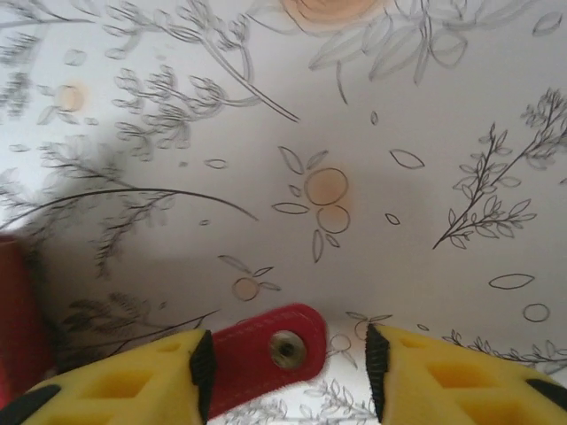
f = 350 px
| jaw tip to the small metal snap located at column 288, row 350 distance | 0.5 cm |
